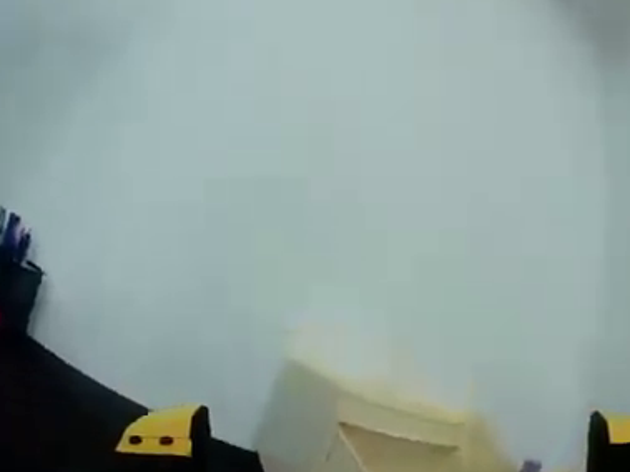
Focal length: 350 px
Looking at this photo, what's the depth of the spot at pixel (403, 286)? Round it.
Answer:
About 51 centimeters from the camera.
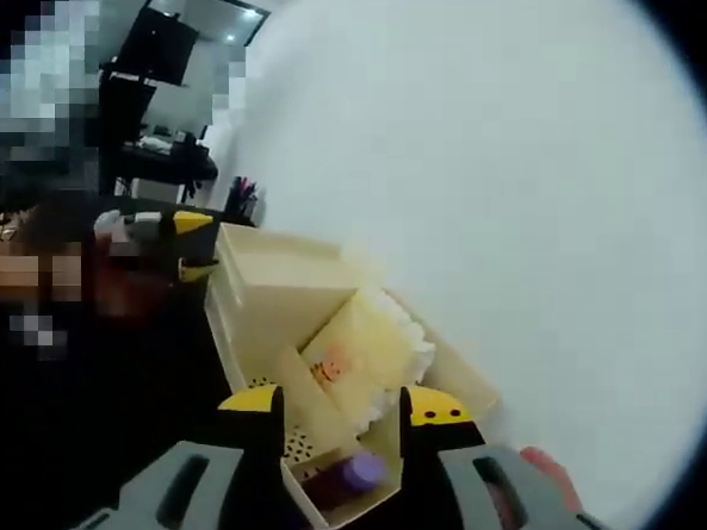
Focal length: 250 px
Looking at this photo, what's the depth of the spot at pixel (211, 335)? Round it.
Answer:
About 31 centimeters from the camera.
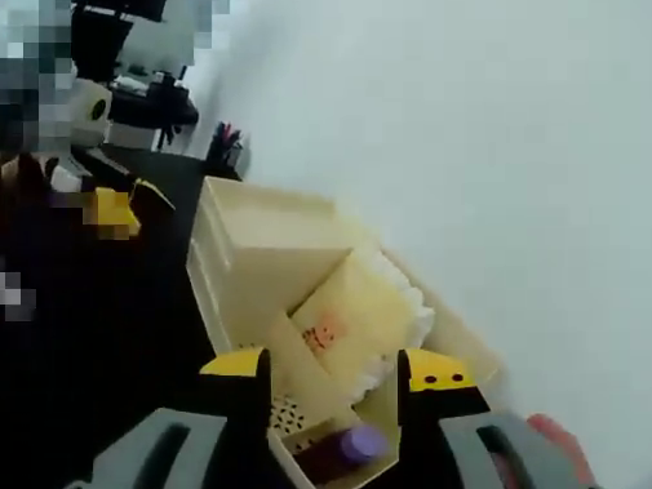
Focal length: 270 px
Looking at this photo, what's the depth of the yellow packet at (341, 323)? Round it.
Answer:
About 28 centimeters from the camera.
